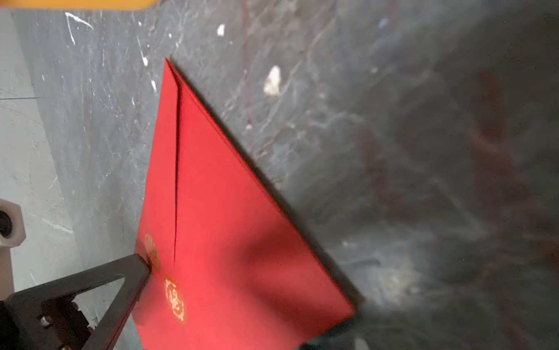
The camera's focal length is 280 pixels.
the spot at x=331, y=41 distance from viewpoint = 0.069 m
the spot at x=154, y=65 range from camera = 0.124 m
farther of the spot at x=47, y=325 and the spot at x=308, y=25 = the spot at x=47, y=325
depth reading for the spot at x=391, y=203 = 0.065 m
distance from camera to the spot at x=339, y=306 = 0.077 m
the spot at x=413, y=3 camera depth = 0.058 m
distance from the spot at x=308, y=25 to the spot at x=331, y=41 = 0.008 m
